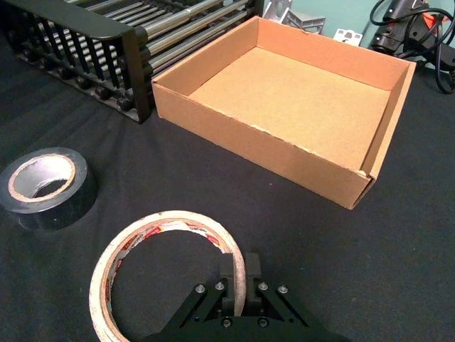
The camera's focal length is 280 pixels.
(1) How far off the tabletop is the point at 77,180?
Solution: 24 mm
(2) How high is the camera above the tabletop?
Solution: 180 mm
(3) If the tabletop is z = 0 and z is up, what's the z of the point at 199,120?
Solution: 21 mm
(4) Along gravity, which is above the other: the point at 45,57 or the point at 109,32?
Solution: the point at 109,32
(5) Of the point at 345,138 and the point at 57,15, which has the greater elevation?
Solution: the point at 57,15
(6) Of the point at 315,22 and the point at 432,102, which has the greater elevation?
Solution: the point at 315,22
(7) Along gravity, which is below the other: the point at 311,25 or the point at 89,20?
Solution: the point at 311,25
